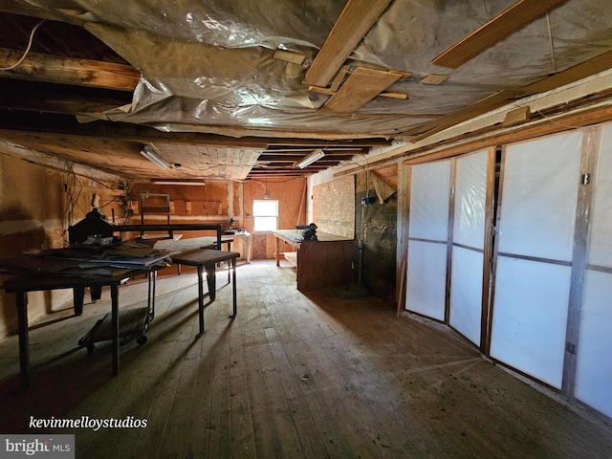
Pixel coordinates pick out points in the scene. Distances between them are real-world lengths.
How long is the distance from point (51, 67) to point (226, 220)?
5.61m

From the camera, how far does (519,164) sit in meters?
2.12

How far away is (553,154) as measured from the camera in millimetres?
1914

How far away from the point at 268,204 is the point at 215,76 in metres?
5.91

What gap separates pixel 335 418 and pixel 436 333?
1774 mm

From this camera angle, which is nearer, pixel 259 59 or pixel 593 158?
pixel 259 59

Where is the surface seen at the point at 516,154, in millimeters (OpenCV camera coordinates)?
(1765, -628, 2139)

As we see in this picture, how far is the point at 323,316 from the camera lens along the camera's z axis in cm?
332

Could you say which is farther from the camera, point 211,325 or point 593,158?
point 211,325

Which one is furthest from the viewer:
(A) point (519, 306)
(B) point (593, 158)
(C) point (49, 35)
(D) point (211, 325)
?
(D) point (211, 325)

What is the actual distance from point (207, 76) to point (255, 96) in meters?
0.36

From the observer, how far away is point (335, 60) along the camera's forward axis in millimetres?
1317

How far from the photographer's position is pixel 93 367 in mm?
2219

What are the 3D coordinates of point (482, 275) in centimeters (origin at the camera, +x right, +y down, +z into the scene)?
(170, 45, 247)

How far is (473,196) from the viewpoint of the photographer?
8.39ft

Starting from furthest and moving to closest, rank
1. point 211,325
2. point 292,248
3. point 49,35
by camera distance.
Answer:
point 292,248 → point 211,325 → point 49,35

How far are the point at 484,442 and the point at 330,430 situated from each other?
0.92m

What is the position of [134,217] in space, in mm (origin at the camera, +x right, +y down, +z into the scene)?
(-4228, -294, 6293)

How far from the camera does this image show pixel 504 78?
1.57 metres

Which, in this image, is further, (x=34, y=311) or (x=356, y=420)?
(x=34, y=311)

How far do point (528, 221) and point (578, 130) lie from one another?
0.70 m

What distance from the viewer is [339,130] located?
262 cm

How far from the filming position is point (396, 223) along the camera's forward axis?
3570 millimetres
